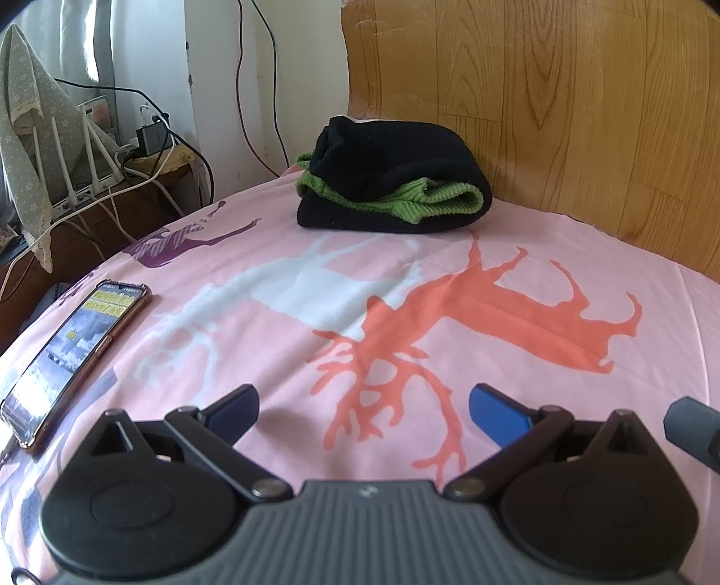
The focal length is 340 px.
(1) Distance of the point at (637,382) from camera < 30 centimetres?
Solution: yes
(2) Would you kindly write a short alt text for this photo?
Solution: A gripper's view of a patterned pink sheet with a folded black and green cloth and a phone lying on it.
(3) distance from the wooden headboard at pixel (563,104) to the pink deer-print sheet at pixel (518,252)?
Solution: 21.1 centimetres
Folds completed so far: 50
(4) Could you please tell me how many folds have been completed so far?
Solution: 50 folds
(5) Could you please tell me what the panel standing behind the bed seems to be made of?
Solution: It seems to be made of wood or a wood-grain laminate.
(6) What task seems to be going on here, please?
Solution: Possibly folding or handling cloth
